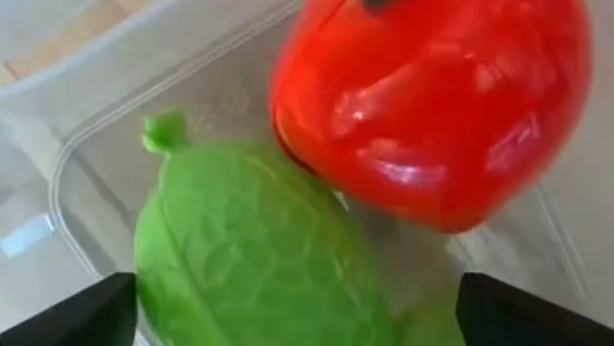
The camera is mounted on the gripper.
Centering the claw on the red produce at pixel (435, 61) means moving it 1.9 centimeters to the right and 4.9 centimeters up.
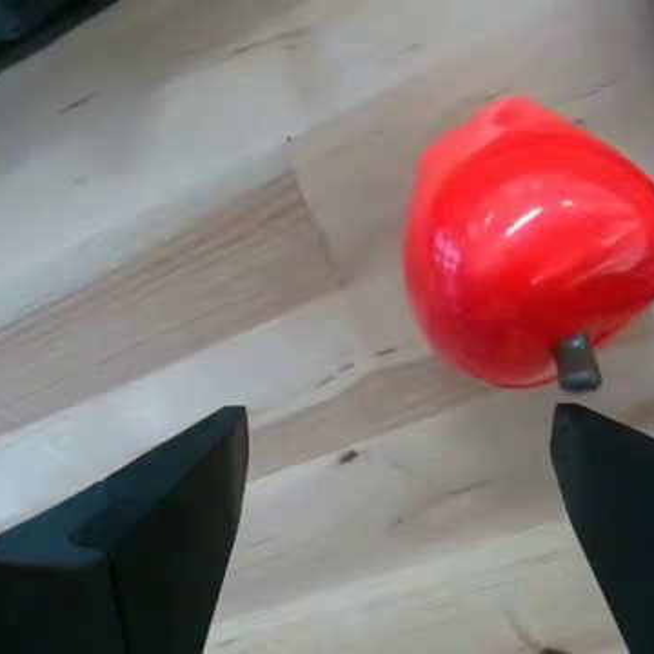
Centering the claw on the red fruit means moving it 2.5 centimeters to the right and 2.9 centimeters up.
